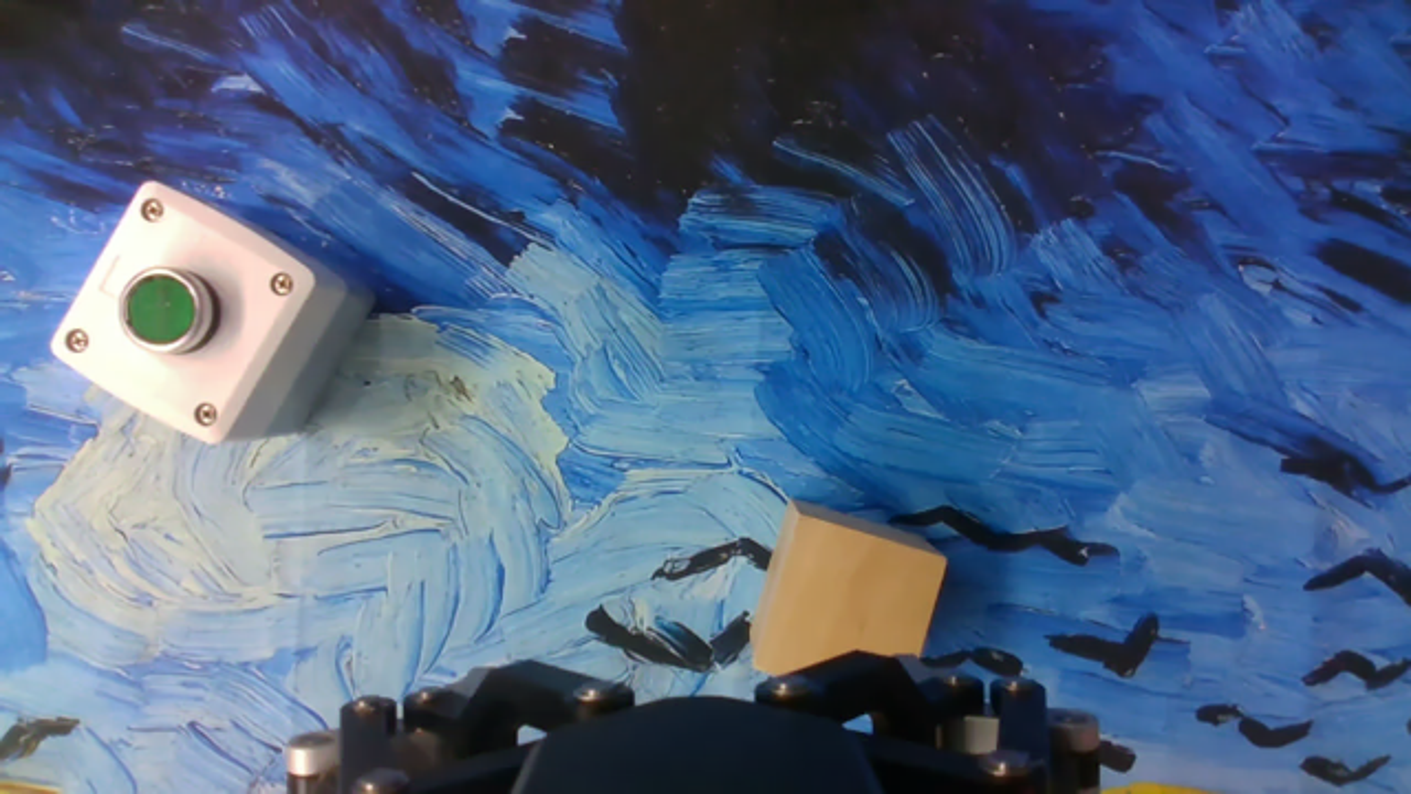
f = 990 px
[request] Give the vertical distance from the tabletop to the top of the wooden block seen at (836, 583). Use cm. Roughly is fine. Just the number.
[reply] 6
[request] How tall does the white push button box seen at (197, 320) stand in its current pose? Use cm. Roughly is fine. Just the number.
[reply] 8
